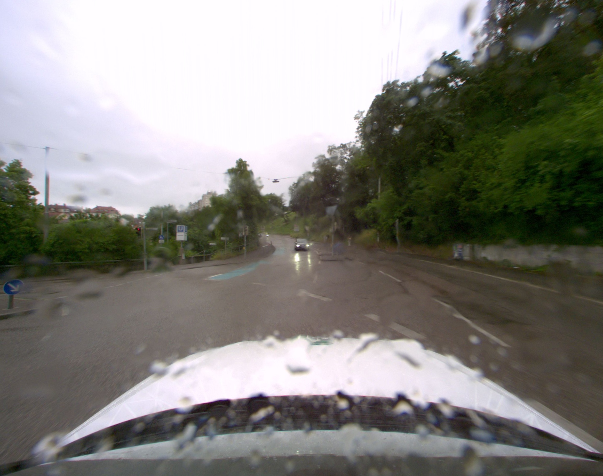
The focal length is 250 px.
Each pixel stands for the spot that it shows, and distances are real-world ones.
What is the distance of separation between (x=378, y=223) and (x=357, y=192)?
596 inches

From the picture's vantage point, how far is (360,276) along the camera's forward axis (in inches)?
417

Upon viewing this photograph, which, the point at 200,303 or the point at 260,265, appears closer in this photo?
the point at 200,303

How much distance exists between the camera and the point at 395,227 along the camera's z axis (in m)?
23.8

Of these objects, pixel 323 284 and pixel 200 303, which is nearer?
pixel 200 303

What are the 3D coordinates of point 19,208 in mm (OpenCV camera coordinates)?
(-20932, -2156, 19349)

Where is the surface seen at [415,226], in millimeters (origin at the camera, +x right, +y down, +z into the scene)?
(10975, -1103, 23675)

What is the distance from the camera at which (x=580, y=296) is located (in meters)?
6.03

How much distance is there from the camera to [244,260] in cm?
2166

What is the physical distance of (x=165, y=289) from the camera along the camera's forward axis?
9436 mm

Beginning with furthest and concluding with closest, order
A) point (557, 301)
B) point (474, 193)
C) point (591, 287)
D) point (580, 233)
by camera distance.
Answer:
point (474, 193)
point (580, 233)
point (591, 287)
point (557, 301)

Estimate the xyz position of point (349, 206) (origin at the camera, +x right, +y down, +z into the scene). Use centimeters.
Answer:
(813, -513, 4205)

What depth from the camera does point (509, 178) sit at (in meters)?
10.4

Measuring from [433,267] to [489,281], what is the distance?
4.37m

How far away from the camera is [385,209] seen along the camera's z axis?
26.8 meters

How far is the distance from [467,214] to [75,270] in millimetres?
26554

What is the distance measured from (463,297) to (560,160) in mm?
6860

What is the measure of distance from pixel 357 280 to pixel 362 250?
2014cm

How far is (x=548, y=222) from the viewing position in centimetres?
1008

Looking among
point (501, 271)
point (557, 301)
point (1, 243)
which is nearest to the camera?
point (557, 301)

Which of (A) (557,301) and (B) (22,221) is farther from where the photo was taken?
(B) (22,221)

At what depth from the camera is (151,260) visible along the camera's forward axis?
2123 centimetres

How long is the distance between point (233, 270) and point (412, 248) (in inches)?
701
